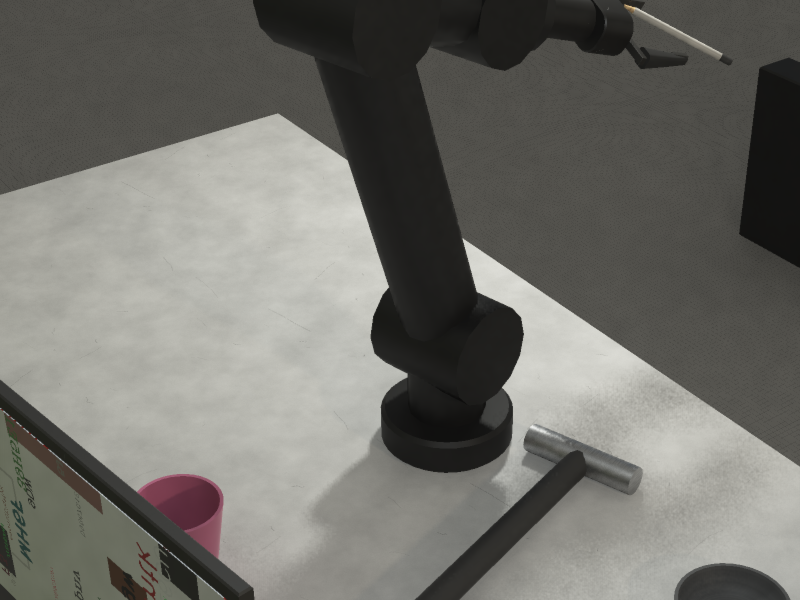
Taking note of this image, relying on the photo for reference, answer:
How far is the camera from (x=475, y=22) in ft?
4.097

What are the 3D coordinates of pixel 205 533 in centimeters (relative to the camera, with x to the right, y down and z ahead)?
(-15.6, 18.7, 120.6)

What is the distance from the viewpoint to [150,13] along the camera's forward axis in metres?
4.903

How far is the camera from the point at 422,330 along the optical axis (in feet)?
4.297

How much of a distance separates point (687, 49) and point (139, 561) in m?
4.105

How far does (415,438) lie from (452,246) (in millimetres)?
203

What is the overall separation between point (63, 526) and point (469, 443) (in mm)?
636

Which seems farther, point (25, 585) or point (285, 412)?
point (285, 412)

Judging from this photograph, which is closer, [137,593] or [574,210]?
[137,593]

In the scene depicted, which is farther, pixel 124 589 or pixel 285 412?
pixel 285 412

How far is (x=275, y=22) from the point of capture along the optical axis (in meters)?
1.103

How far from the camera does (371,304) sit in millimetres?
1620

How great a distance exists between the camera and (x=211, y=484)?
1.243 m

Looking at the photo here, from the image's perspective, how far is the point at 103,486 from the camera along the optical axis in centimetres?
70.8

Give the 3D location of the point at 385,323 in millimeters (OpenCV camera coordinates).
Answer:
(-13, 21, 1348)

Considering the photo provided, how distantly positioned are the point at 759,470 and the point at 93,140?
9.966 ft

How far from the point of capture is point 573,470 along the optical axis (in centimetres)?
133.9
